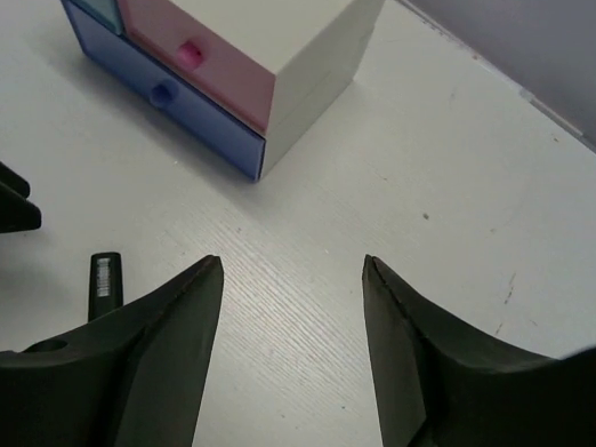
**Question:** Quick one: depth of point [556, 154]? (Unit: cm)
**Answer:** Relative to the camera, point [556, 154] sits at a depth of 50.6 cm.

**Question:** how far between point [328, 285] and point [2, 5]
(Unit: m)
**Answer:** Straight-line distance, point [328, 285] to point [2, 5]: 0.440 m.

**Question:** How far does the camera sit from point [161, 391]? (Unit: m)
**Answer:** The z-distance from the camera to point [161, 391] is 0.092 m.

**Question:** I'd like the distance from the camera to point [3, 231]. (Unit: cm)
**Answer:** The range from the camera to point [3, 231] is 27.4 cm.

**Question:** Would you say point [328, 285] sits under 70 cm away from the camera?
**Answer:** Yes

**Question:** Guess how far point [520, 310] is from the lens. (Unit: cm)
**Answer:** Point [520, 310] lies at roughly 43.0 cm from the camera.

